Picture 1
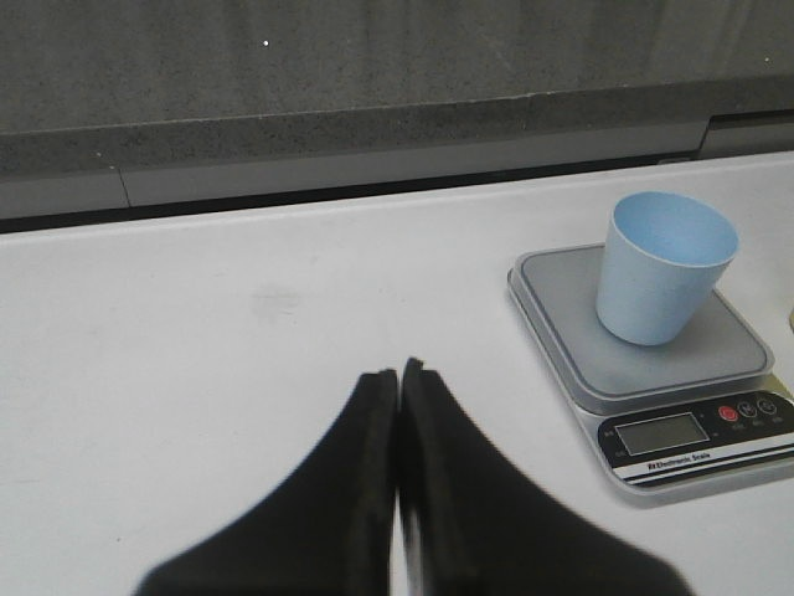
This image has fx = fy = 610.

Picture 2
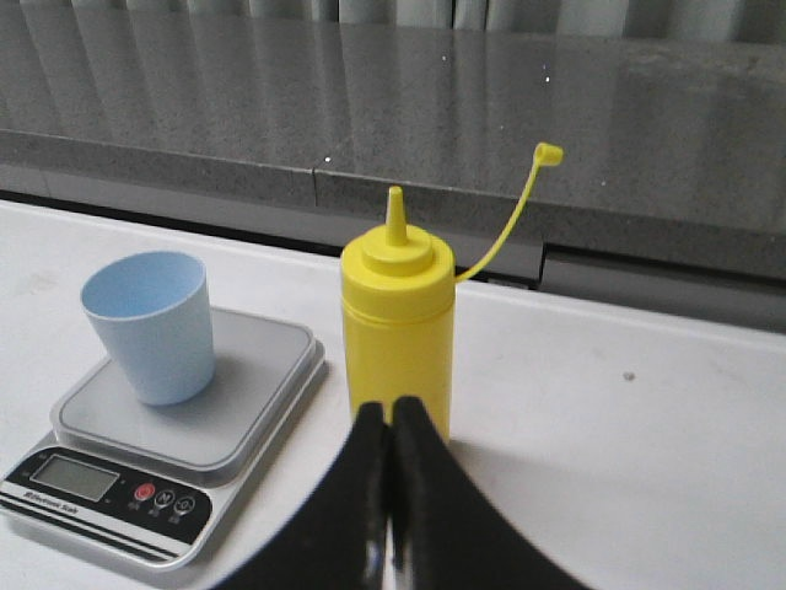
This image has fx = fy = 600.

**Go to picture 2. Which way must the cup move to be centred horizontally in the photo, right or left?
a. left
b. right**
b

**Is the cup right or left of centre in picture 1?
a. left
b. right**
b

